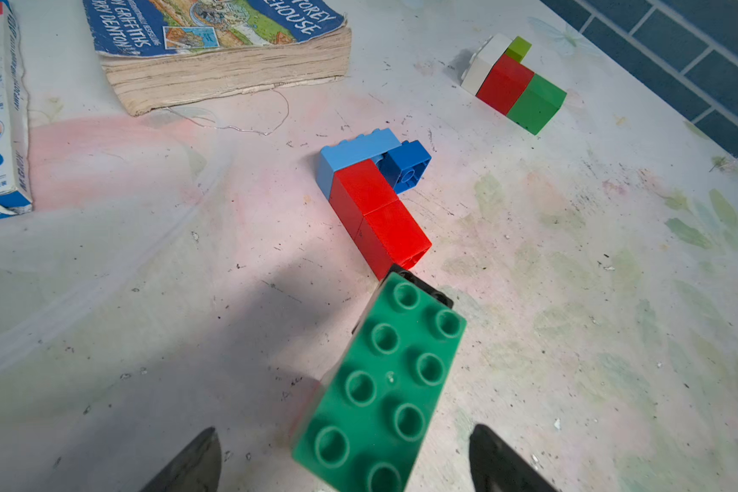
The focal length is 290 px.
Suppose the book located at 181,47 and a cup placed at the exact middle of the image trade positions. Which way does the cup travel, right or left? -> left
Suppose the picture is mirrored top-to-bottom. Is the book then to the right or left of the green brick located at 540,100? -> left
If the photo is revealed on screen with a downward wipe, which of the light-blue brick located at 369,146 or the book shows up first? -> the book
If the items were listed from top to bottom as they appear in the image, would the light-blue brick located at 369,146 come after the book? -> yes
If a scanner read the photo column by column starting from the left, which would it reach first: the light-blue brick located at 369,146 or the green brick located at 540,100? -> the light-blue brick
